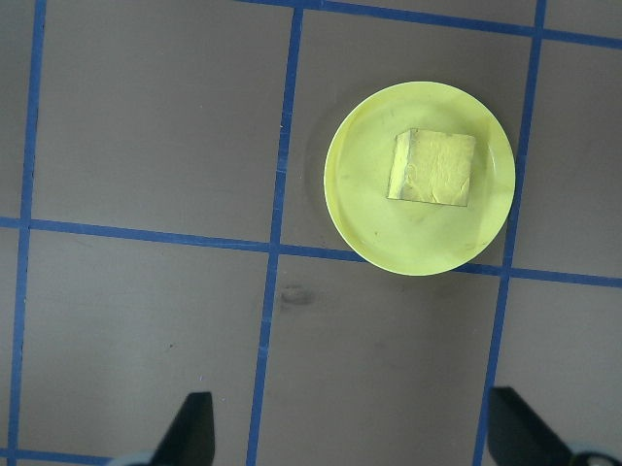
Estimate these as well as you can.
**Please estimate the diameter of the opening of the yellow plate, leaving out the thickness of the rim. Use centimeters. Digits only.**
17.5

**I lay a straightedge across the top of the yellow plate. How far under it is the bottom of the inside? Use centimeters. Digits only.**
1.5

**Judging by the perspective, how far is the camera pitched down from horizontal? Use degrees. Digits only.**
85

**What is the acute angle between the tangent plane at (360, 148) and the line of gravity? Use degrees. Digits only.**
87

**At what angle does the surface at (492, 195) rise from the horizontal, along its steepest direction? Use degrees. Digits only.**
25

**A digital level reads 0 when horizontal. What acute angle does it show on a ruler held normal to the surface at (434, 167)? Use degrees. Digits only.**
90

